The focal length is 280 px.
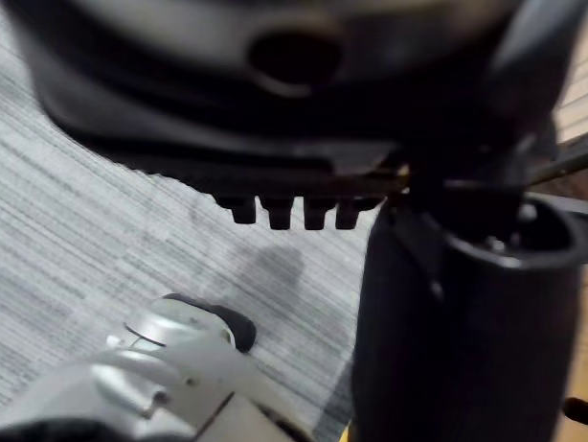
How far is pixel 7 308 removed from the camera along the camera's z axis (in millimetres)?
475

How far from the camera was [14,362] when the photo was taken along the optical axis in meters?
0.467

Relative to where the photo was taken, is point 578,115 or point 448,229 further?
point 578,115

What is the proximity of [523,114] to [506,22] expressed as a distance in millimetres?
33

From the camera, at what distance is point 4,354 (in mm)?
465

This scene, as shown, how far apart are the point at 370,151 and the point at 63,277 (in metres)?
0.602

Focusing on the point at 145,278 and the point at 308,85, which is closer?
the point at 308,85

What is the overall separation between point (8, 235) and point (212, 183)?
0.591 m

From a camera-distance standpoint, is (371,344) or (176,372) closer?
(371,344)

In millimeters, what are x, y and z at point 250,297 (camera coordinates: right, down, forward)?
(-84, 150, 552)

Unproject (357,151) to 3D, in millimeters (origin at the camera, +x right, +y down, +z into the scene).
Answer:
(18, -20, 83)

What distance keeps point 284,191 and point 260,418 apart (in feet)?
0.376

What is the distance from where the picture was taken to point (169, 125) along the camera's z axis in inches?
3.12

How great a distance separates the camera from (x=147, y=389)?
12.1 cm

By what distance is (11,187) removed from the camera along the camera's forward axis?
0.499 metres

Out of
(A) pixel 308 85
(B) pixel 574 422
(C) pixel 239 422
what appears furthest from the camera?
(B) pixel 574 422

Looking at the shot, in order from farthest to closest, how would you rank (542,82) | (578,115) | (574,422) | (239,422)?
(578,115) → (574,422) → (239,422) → (542,82)

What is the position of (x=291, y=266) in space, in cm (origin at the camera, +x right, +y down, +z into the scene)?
(-0.4, 9.2, 57.6)

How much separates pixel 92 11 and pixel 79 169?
22.54 inches

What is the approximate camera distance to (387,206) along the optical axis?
10.4 centimetres

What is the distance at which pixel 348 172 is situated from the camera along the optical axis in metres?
0.091

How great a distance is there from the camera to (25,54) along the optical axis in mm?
73

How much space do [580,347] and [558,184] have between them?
223mm
